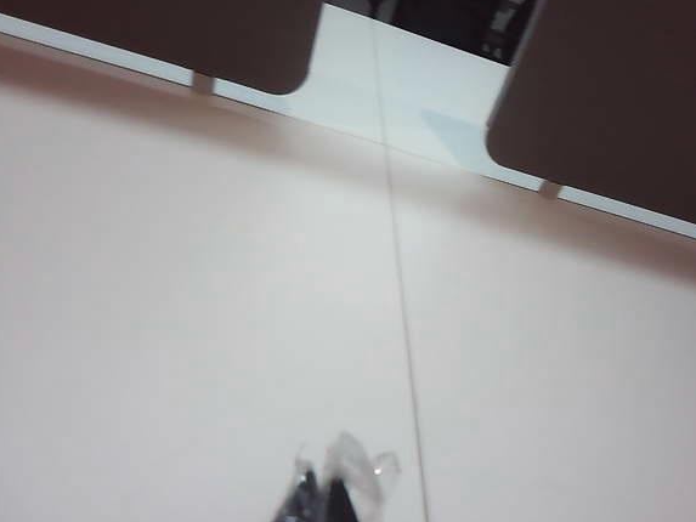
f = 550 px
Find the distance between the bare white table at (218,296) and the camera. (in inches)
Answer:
Roughly 13.0 inches from the viewpoint.
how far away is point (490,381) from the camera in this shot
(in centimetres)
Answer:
The camera is 33.7 centimetres from point (490,381).
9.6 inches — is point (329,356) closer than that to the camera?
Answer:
nope
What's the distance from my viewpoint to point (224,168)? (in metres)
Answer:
About 0.465 metres.
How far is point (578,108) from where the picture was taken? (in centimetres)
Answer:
About 57.3 centimetres from the camera.
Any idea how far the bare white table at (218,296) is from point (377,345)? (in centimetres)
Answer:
Estimated: 10.0 centimetres.
